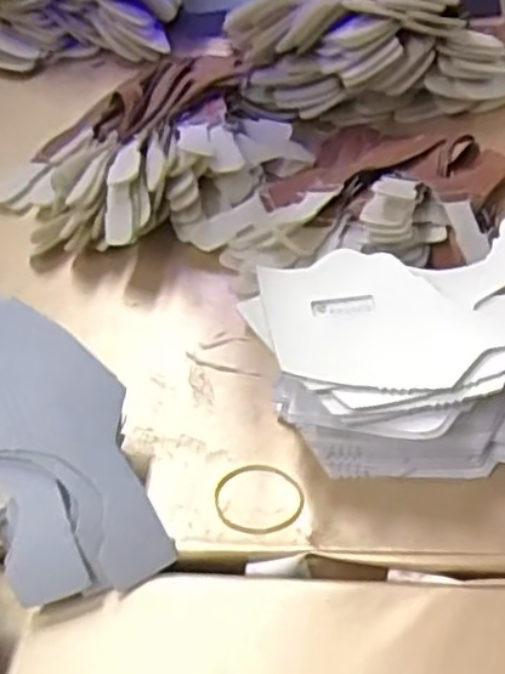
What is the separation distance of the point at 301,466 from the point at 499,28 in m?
0.514

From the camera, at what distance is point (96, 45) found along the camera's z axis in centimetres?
81.1

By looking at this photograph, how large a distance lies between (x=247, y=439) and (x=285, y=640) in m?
0.123

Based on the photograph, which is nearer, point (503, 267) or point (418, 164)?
point (503, 267)

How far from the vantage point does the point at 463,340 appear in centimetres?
41.8

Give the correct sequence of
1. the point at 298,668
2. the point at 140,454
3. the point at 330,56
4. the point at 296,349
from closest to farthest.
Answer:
the point at 298,668, the point at 296,349, the point at 140,454, the point at 330,56

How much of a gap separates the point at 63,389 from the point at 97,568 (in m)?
0.095

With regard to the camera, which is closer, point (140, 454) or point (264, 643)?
point (264, 643)

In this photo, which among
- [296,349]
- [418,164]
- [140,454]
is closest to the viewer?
[296,349]

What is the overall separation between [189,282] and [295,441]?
160mm

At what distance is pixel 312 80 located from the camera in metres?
0.652

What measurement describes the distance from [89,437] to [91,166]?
0.818 ft

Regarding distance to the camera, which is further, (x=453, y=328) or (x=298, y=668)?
(x=453, y=328)

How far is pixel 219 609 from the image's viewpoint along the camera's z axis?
1.312ft

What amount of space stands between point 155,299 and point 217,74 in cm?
21.4

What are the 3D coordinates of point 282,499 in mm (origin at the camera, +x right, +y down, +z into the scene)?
(16, 87, 428)

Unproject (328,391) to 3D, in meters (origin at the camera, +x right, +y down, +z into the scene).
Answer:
(0.038, 0.028, 0.406)

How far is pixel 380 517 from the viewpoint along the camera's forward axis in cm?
41.7

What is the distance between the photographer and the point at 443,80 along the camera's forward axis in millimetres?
634

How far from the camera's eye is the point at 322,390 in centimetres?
40.7

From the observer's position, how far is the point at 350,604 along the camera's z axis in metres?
0.386

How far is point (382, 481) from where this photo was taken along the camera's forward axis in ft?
1.421

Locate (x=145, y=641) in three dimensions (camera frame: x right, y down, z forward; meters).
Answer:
(-0.053, 0.149, 0.392)
